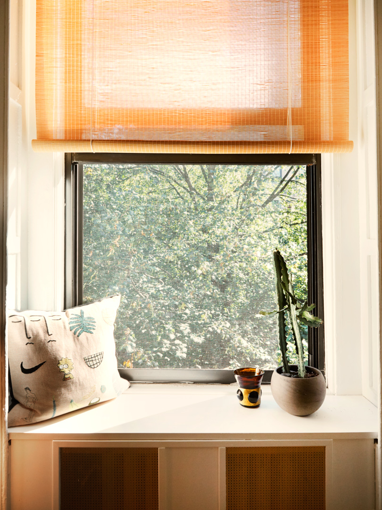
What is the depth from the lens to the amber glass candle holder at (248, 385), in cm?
133.2
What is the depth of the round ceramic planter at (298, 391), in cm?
123.9
